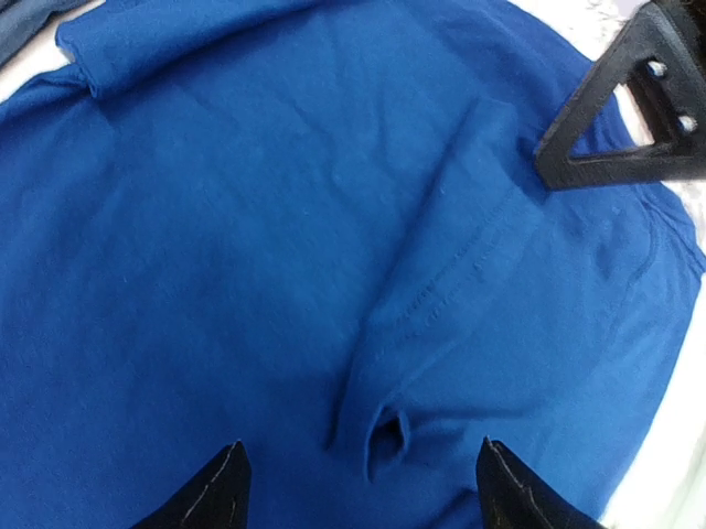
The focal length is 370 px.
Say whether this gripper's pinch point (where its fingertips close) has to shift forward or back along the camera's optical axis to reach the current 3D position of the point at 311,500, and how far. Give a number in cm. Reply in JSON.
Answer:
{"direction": "forward", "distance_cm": 1.9}

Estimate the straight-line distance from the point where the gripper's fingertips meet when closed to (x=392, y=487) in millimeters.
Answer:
39

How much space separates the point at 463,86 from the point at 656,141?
9.6 centimetres

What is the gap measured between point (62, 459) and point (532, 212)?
0.21 metres

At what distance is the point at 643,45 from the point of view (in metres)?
0.08

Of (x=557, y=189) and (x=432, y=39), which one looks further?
(x=432, y=39)

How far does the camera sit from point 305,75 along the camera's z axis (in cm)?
14.0

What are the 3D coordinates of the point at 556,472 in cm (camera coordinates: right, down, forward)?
(9.2, 9.4, 14.0)

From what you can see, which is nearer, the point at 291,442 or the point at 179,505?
the point at 179,505

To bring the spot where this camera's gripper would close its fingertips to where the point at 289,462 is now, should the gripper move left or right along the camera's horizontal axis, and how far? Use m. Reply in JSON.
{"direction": "left", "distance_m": 0.025}

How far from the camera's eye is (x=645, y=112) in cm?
12.1

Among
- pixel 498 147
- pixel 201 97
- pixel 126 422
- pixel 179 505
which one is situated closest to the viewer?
pixel 179 505

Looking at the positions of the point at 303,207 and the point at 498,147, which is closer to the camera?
the point at 303,207

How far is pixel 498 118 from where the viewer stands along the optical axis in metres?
0.15

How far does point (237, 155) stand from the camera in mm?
126

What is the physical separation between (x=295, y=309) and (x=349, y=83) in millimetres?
97

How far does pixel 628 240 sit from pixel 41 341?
0.28m

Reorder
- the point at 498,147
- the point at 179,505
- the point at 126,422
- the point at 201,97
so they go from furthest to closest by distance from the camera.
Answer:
the point at 498,147, the point at 201,97, the point at 126,422, the point at 179,505

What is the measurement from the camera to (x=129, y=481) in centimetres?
9.6

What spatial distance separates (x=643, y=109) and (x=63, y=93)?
0.25 metres

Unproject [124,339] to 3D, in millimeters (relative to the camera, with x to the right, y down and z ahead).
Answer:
(-78, 23, 105)

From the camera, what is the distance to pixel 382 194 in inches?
5.47

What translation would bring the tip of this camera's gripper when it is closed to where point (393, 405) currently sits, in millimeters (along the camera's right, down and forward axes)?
(11, -6, 32)

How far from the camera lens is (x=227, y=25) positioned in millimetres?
123

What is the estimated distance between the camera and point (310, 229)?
0.424 ft

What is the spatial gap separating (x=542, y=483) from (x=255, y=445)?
0.09m

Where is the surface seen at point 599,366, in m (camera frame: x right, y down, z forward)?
(0.119, 0.047, 0.155)
